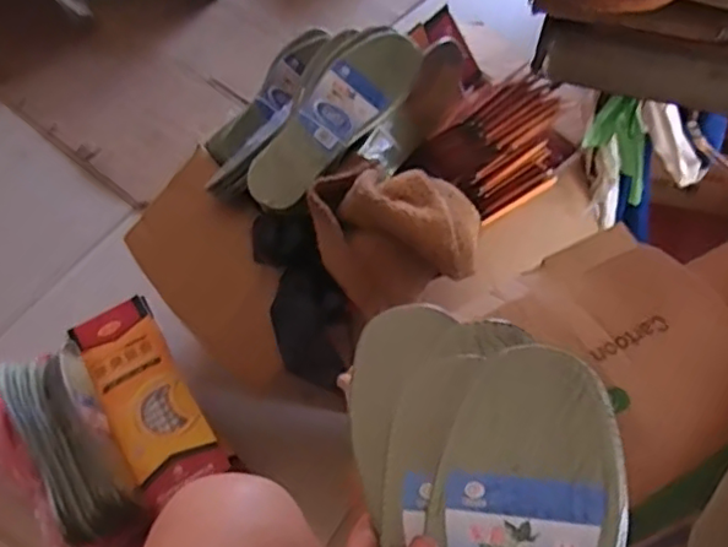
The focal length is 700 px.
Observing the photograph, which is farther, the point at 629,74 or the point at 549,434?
the point at 549,434

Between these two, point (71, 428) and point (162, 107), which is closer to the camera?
point (71, 428)

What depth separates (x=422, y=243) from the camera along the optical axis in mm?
629

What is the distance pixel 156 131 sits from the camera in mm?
1338

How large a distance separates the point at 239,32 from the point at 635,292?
4.000 ft

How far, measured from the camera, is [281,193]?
0.716 m

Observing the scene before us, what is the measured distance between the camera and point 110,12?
144.8 centimetres

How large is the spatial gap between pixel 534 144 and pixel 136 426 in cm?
58.3

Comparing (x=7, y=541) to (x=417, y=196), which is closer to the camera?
(x=417, y=196)

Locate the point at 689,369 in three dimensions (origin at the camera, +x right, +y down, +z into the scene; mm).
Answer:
(211, 62, 453)

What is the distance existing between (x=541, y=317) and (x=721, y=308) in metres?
0.132

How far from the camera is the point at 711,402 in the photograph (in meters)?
0.442

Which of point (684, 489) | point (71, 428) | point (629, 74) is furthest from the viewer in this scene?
point (71, 428)

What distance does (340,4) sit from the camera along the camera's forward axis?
1.527 meters

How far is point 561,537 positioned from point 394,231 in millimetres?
360

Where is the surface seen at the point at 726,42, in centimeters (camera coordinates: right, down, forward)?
(13.7, -8.7, 26.4)

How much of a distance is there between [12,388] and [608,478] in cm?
77.1

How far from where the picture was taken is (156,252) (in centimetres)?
85.3

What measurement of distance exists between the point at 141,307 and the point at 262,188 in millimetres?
356

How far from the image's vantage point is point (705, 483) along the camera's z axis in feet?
1.357

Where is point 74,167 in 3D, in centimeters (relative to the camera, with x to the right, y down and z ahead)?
(-50.5, -18.5, 121.5)

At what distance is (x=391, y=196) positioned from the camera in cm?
66.9

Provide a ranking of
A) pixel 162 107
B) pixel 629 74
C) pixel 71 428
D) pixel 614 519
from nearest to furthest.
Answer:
1. pixel 629 74
2. pixel 614 519
3. pixel 71 428
4. pixel 162 107
